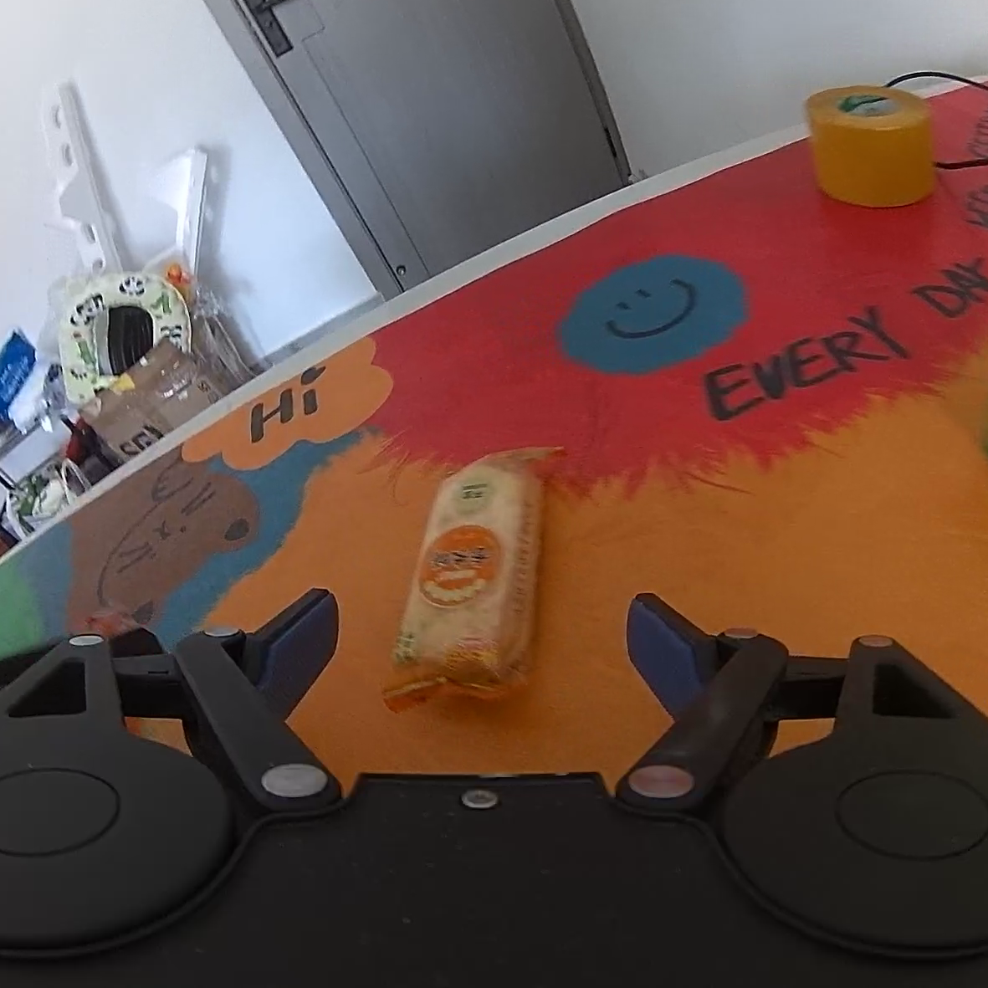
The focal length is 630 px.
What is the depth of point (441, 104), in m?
1.497
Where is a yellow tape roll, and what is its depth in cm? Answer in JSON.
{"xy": [868, 132], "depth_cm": 24.7}
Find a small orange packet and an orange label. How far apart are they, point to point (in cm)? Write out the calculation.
Small orange packet: at (463, 638), depth ≈ 18.2 cm
Orange label: at (459, 566), depth ≈ 20.0 cm
Gap in the image plane ≈ 1.9 cm
Depth gap = 20.0 - 18.2 = 1.8 cm
Distance = sqrt(gap in the image plane^2 + depth gap^2) = sqrt(1.9^2 + 1.8^2) = 2.6 cm
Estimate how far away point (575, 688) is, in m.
0.180
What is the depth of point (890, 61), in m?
0.548
